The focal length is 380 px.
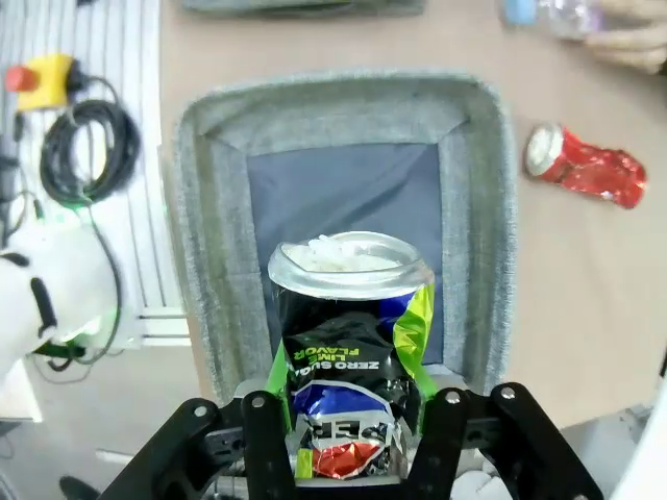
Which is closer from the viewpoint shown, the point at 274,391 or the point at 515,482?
the point at 515,482

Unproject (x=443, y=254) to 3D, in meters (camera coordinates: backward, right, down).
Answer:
(-0.314, 0.093, -0.003)

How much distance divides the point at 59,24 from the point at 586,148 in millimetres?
692

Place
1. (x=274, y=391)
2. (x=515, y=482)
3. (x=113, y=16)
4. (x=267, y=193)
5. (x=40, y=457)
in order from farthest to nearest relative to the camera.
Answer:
1. (x=40, y=457)
2. (x=113, y=16)
3. (x=267, y=193)
4. (x=274, y=391)
5. (x=515, y=482)

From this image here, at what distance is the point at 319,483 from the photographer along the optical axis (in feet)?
0.253

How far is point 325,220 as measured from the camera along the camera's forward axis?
1.016ft

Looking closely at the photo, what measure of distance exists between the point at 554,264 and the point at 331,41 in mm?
294

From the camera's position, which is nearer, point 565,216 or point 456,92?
point 456,92

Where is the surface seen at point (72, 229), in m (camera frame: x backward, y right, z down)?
(-0.407, -0.339, -0.037)

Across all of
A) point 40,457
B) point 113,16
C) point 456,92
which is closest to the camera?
point 456,92

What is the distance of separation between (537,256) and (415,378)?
0.276m

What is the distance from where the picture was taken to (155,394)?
1.216 metres

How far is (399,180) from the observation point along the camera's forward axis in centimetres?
30.2

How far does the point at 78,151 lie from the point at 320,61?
34.9 centimetres

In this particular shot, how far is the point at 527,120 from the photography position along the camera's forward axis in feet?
0.982

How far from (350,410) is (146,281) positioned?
438 mm

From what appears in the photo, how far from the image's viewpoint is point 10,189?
1.328ft

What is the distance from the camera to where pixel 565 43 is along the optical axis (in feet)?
0.918

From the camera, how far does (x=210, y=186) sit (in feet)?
0.918

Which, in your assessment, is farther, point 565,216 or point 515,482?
point 565,216

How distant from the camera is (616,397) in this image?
373 millimetres

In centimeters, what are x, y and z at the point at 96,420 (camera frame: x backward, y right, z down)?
(-126.6, -100.1, 68.4)

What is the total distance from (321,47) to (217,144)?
12.0 centimetres
